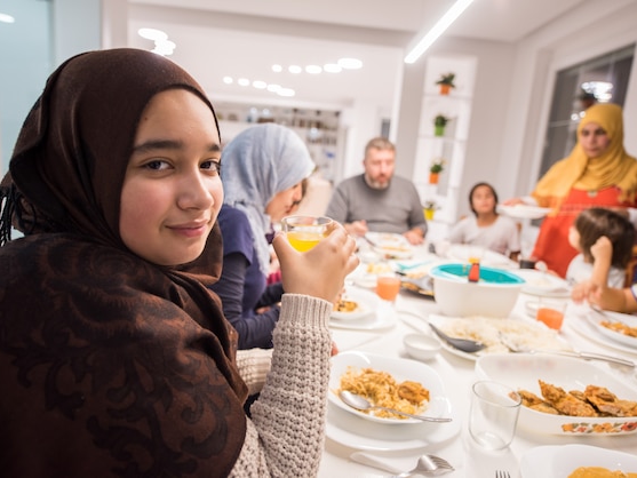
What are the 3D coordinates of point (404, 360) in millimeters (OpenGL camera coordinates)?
(236, -334, -1104)

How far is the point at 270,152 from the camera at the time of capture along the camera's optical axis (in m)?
1.63

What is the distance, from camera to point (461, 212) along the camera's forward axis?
5.01 metres

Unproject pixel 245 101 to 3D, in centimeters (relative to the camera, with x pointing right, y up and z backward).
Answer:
(-193, 365, -1068)

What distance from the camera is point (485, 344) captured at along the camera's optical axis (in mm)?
1271

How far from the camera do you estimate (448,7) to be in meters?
2.06

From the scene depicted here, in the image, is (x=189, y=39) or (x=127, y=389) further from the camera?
(x=189, y=39)

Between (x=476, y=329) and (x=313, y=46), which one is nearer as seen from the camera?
(x=476, y=329)

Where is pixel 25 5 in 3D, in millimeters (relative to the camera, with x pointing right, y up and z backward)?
(-1853, 1480, -2561)

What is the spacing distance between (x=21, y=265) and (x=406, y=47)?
4.81 m

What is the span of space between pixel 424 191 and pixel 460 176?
52 cm

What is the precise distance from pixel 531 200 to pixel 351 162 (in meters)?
7.95

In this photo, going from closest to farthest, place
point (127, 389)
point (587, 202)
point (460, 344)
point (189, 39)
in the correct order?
point (127, 389) → point (460, 344) → point (587, 202) → point (189, 39)

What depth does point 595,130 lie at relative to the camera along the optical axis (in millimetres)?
2876

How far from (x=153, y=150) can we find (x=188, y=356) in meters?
0.33

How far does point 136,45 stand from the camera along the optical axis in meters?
5.26

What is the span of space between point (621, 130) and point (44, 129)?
11.2 feet

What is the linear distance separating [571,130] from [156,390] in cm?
469

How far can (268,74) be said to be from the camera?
7.37 meters

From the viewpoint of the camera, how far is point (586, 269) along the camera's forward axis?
2.35 m

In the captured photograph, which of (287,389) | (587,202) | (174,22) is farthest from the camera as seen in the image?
(174,22)

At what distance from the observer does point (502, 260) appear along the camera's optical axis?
2598 millimetres

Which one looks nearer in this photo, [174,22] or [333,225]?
[333,225]
